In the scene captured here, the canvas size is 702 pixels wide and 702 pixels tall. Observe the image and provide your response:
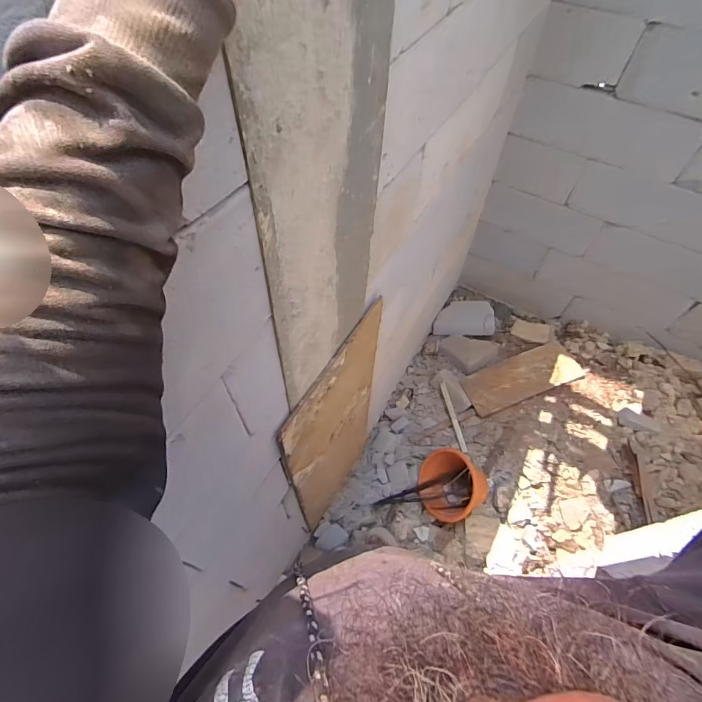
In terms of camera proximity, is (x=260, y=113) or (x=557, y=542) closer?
(x=260, y=113)

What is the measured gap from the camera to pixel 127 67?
0.167 metres

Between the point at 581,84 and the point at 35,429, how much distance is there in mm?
1825

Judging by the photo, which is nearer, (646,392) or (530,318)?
(646,392)

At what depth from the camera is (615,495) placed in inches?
62.29

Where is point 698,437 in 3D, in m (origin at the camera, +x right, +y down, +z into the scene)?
(1.421, 0.355, 1.664)

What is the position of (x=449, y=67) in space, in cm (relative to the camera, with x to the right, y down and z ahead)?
(17.7, -50.9, 74.0)

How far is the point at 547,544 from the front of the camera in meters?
1.528

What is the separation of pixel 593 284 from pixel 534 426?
810mm

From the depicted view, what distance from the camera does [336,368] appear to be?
858 mm

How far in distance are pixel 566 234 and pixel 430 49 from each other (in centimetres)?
144.3

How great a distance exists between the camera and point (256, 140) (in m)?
0.366

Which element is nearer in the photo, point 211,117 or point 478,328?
point 211,117

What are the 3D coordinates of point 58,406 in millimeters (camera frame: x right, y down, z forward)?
(-133, 25, 187)

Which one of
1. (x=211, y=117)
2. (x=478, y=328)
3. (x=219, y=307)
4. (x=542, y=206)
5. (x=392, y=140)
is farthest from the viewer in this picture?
(x=478, y=328)

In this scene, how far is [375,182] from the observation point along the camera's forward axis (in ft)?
2.084

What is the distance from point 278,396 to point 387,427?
1.206 meters

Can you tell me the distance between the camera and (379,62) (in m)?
0.492

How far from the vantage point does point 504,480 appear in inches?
64.97

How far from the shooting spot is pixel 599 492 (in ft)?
5.230

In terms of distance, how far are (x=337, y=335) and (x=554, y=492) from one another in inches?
51.72

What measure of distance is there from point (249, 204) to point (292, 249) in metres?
0.102

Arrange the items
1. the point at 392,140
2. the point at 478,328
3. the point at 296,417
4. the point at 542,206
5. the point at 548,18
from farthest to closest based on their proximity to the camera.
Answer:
1. the point at 478,328
2. the point at 542,206
3. the point at 548,18
4. the point at 296,417
5. the point at 392,140
